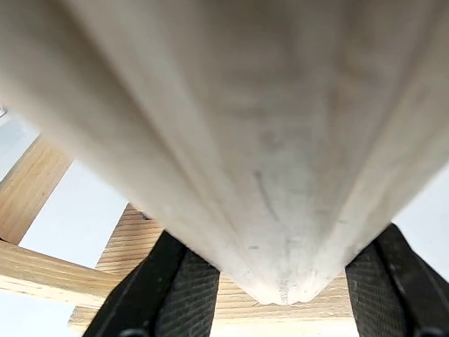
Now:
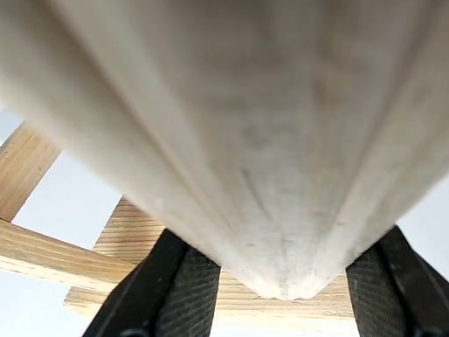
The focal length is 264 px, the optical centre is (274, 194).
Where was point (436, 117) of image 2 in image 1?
moved
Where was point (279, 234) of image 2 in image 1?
moved
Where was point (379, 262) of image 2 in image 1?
on the gripper
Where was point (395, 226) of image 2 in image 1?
on the gripper
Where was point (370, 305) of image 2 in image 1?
on the gripper
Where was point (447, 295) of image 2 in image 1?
on the gripper
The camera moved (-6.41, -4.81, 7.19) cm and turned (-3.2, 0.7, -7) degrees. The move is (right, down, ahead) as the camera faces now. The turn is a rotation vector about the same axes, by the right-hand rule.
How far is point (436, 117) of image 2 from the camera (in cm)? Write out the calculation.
In image 1: it moved, so can't triangulate
Depth by eye ≈ 4.2 cm
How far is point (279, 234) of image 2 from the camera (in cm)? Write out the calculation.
In image 1: it moved, so can't triangulate
Depth by eye ≈ 6.1 cm
